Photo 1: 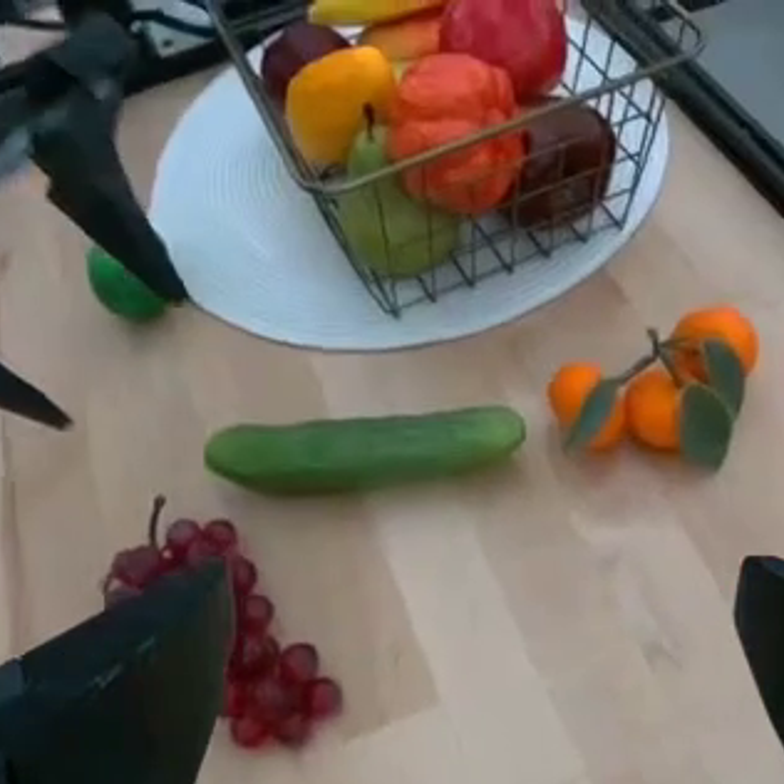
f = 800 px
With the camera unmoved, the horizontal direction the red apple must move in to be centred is left.
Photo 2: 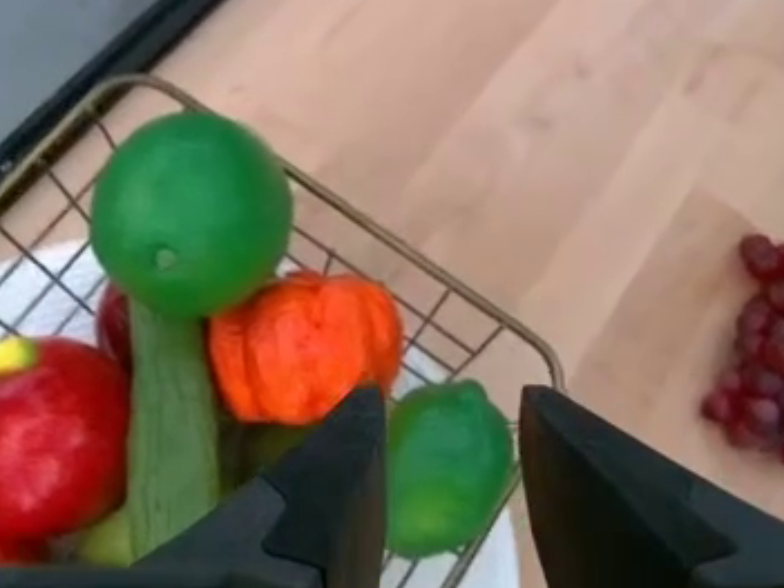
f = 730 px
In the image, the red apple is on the left.
